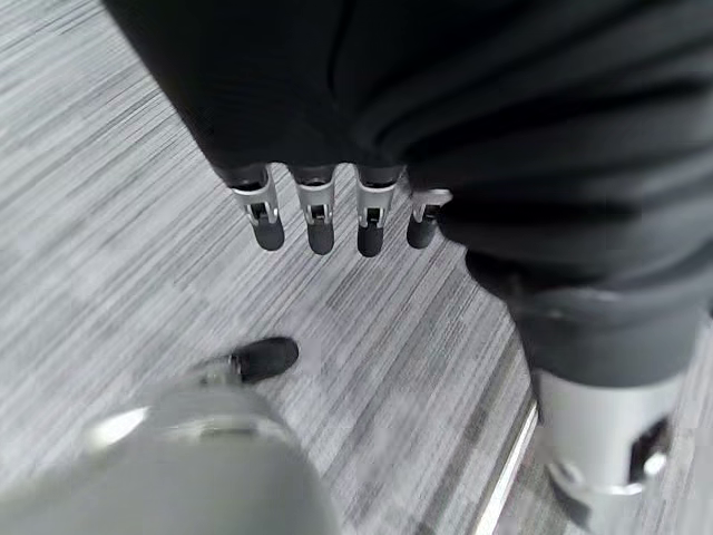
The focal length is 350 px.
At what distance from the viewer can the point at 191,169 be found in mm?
623

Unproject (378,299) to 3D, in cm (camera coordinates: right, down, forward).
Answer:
(3.0, 2.3, 66.6)

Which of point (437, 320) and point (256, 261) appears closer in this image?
point (256, 261)

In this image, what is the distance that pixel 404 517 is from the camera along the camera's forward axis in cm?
59.4

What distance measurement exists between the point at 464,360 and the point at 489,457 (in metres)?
0.186

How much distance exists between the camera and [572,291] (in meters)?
0.051

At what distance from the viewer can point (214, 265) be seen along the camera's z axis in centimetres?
59.0

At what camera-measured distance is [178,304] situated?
56.3 centimetres

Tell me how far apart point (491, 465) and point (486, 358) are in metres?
0.200

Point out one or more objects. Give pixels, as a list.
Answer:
- grey floor (101, 223)

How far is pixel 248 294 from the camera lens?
59.7cm

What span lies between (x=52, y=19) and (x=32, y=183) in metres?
0.314

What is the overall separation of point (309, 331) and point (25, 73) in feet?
2.131

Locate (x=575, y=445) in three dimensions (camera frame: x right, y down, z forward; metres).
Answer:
(0.048, 0.036, 0.079)

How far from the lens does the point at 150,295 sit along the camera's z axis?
0.569 metres

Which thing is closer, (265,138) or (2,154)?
(265,138)

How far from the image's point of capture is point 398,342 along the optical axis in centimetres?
65.9
